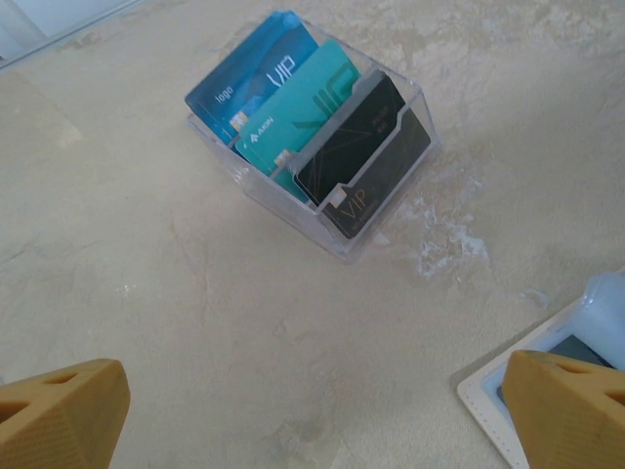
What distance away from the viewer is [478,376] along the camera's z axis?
0.195m

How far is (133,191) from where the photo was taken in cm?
30.0

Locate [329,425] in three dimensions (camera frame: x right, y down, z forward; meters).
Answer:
(0.011, 0.103, 0.201)

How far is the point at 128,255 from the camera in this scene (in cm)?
27.5

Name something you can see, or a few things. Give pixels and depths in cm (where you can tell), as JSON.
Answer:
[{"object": "black card", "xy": [361, 147], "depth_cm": 22.4}, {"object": "clear plastic tray", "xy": [255, 187]}, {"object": "teal card", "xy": [298, 111], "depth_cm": 22.9}, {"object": "blue card", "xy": [249, 73], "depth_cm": 23.2}]

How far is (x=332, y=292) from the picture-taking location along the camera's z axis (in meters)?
0.232

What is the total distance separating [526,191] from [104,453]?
0.802 feet

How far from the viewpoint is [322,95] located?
234 millimetres

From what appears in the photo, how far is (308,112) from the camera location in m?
0.231

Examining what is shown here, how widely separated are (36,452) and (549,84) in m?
0.321

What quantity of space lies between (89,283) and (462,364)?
0.252 meters

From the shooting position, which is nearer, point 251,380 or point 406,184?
point 251,380

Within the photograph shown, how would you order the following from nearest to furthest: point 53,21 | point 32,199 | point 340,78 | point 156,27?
point 340,78
point 32,199
point 156,27
point 53,21

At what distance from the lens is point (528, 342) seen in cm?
19.6

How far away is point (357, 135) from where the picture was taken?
223 mm

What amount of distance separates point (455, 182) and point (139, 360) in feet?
0.761

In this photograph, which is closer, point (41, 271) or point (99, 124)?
point (41, 271)

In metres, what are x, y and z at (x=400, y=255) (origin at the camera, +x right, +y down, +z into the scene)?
(0.056, 0.014, 0.232)
